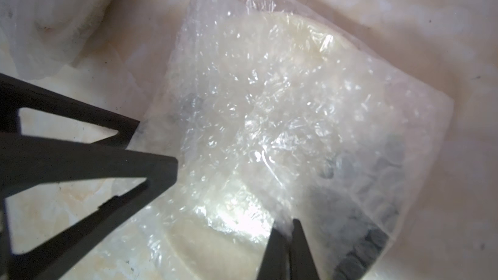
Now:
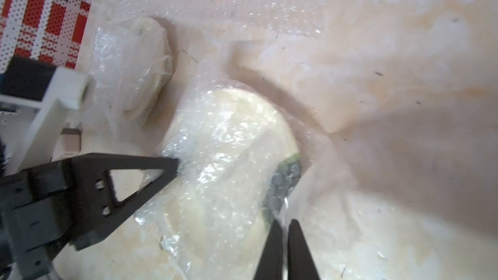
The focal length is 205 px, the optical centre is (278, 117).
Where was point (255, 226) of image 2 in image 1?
hidden
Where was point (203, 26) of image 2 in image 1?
out of view
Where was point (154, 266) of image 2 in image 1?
[91, 271]
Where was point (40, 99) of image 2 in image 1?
out of view
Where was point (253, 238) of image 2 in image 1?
hidden
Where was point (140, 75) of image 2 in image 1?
out of view
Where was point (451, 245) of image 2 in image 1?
out of view
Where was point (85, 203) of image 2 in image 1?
out of view
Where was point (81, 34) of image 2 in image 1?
out of view
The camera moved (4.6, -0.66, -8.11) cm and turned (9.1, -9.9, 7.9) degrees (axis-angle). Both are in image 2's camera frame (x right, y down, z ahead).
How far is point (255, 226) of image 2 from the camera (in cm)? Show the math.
In image 1: hidden, so can't triangulate
Depth by eye ≈ 16.6 cm
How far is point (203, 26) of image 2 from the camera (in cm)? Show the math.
In image 1: out of view, so can't triangulate
Depth by eye ≈ 27.0 cm
